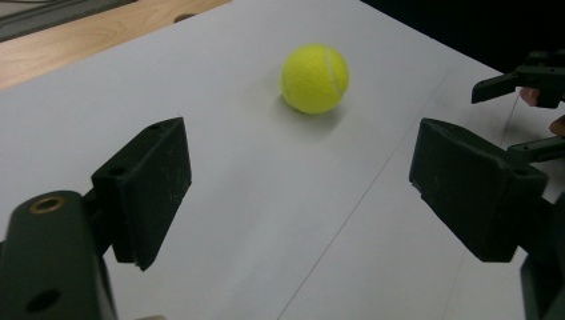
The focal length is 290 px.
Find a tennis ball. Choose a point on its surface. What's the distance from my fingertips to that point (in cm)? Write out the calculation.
Where the fingertips would meet: at (295, 147), depth ≈ 10.8 cm
Tennis ball: at (315, 75), depth ≈ 25.7 cm
Ahead = object depth − fingertip depth = 25.7 − 10.8 = 14.9 cm
Right of the fingertips ≈ 2.4 cm
Down from the fingertips ≈ -7.1 cm
Distance = √(ahead² + right² + down²) = √(14.9² + 2.4² + (-7.1)²) = 16.7 cm
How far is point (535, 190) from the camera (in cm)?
6.7
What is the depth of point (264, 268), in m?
0.202
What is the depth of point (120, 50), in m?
0.312
